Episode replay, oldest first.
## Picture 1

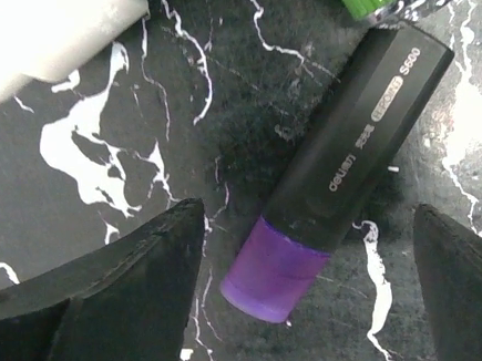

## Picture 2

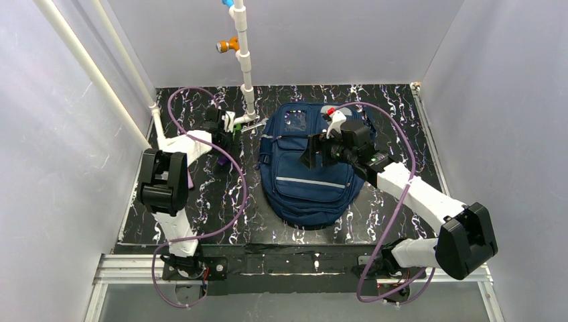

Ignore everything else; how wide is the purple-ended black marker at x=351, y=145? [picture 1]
2.5cm
